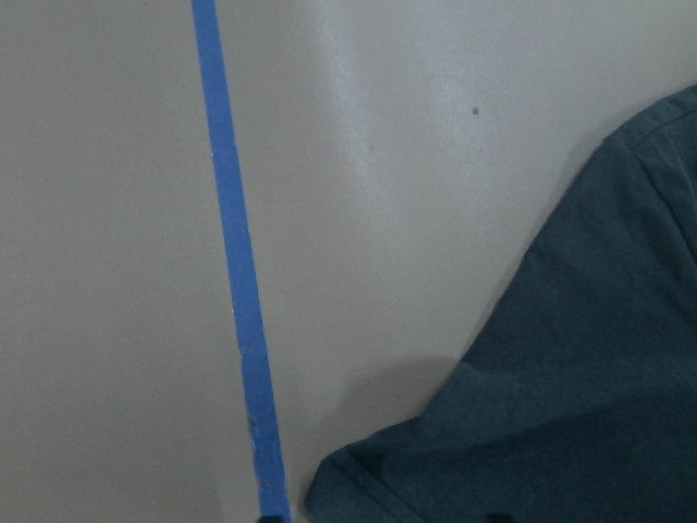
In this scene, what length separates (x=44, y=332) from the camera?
0.171 metres

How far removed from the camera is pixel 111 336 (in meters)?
0.176

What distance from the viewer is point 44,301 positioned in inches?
6.82

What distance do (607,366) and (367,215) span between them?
0.122 meters

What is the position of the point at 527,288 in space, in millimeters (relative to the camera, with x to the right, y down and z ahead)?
(79, 10, 224)

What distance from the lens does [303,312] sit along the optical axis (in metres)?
0.195

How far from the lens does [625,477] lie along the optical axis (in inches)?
8.21

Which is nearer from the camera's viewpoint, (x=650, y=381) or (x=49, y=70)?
(x=49, y=70)

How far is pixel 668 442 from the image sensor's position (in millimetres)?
215

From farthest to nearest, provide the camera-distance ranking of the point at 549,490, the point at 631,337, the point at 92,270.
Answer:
1. the point at 631,337
2. the point at 549,490
3. the point at 92,270

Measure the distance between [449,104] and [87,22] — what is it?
0.160m

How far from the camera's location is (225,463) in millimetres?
174

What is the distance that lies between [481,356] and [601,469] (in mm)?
67

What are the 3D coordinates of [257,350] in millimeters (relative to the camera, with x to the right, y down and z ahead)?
(-34, 32, 187)

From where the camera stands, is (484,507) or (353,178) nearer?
(484,507)

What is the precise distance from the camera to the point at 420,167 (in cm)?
22.7

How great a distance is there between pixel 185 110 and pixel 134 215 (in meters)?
0.049

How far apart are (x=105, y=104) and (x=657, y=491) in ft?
0.898

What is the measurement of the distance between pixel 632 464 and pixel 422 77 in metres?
0.194

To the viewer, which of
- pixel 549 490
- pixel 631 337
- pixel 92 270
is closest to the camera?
pixel 92 270

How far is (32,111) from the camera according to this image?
7.48 inches

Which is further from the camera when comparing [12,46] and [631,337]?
[631,337]

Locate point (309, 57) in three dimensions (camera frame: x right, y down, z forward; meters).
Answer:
(-0.018, -0.093, 0.228)
